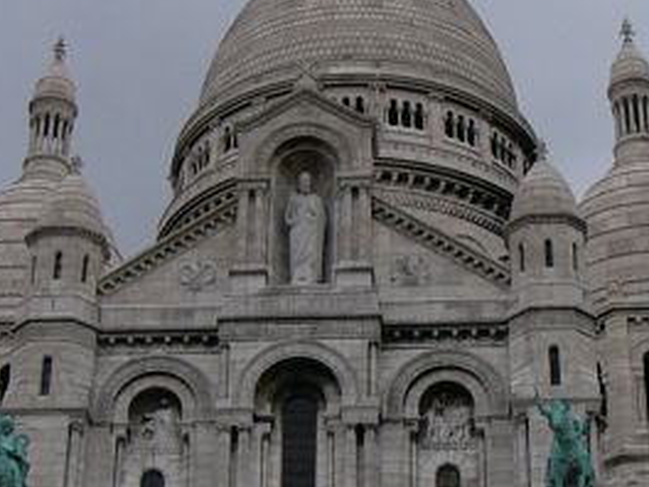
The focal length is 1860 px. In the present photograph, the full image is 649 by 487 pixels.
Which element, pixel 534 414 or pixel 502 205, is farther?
pixel 502 205

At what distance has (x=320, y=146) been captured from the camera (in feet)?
154

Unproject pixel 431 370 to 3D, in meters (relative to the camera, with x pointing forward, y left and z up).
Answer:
(43.53, -2.50, -2.96)

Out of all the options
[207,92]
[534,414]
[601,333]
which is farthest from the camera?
[207,92]

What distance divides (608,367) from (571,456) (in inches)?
674

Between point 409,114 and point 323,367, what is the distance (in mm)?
19088

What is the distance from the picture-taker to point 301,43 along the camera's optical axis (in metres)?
63.1

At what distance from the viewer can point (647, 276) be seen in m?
54.7

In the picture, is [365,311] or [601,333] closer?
[365,311]

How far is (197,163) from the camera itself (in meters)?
61.8

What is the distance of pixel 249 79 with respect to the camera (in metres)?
62.4

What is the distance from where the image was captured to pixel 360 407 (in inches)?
1673

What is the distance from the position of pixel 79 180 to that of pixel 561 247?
496 inches

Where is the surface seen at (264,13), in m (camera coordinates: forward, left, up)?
(66.33, 2.14, 8.14)

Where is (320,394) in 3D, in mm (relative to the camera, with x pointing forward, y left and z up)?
(43712, 88, -3557)

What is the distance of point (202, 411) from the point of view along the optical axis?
142ft

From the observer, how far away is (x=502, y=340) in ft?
143

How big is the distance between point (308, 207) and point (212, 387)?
5.59 meters

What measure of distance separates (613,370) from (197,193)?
13793 mm

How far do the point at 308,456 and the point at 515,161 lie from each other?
22.4 meters

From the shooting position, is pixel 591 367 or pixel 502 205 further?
pixel 502 205

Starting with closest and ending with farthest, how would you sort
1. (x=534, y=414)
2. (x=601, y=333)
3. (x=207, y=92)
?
(x=534, y=414)
(x=601, y=333)
(x=207, y=92)

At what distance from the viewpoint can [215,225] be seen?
46443mm
